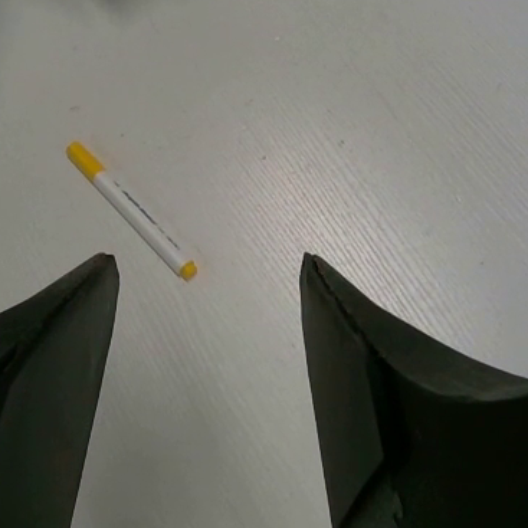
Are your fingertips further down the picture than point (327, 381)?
No.
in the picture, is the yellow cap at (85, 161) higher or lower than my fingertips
Higher.
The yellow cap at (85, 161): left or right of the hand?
Left.
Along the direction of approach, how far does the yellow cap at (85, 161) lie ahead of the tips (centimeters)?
Approx. 18.0 cm.
